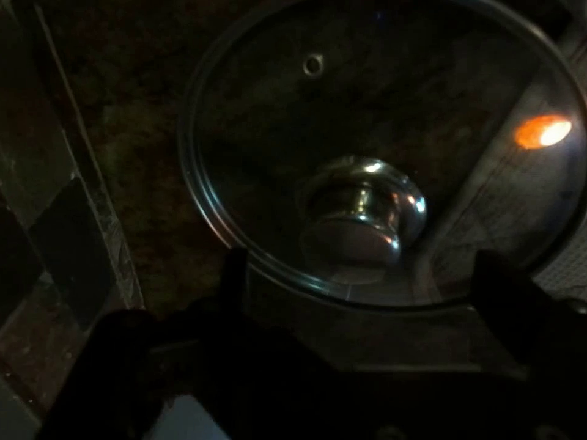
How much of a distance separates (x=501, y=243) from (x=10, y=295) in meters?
0.244

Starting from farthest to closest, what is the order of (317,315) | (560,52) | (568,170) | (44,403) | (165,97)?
(317,315)
(44,403)
(165,97)
(568,170)
(560,52)

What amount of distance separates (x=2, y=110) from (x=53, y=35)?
1.92 inches

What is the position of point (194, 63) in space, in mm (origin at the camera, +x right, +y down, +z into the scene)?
(-47, -75, 212)

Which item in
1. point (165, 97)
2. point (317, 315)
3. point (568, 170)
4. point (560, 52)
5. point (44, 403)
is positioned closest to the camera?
point (560, 52)

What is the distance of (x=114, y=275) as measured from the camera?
31.1cm

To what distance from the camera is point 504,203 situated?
0.213 m

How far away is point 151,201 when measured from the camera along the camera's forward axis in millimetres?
283

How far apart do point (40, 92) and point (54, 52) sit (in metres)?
0.023

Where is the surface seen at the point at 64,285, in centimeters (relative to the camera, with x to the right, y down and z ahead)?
(-13.3, 3.8, 25.6)

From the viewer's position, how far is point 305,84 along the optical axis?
0.202 m

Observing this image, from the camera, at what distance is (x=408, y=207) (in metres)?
0.202

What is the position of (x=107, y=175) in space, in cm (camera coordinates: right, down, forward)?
(-11.5, -2.8, 27.3)

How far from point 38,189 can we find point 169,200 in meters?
0.076

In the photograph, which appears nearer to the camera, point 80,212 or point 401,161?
point 401,161

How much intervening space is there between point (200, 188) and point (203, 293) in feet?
0.383

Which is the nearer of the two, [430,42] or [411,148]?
[430,42]

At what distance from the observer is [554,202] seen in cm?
20.5

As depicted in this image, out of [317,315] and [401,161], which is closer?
[401,161]

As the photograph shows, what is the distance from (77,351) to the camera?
279 mm

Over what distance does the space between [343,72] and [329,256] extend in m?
0.080

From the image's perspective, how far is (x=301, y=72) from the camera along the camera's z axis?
199 mm

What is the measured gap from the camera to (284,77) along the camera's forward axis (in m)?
0.202
